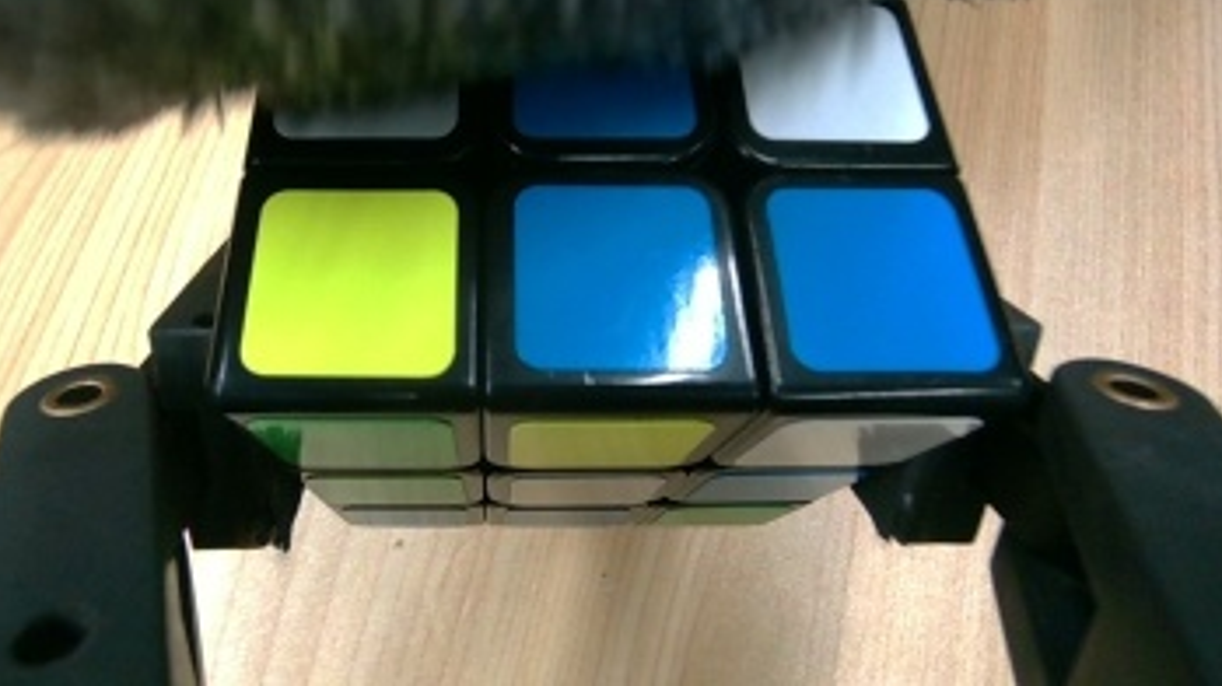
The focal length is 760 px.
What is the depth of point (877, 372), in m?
0.064
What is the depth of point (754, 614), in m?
0.142
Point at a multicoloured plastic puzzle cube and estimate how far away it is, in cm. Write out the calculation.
Location: (614, 302)
Endpoints: (215, 369), (973, 235)
Span in pixels = sqrt((973 - 215)^2 + (369 - 235)^2) = 770 px
Physical span: about 6.9 cm
Depth = focal length * physical span / span in pixels = 760 * 6.9 / 770 = 6.8 cm
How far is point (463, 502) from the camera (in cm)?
9.4
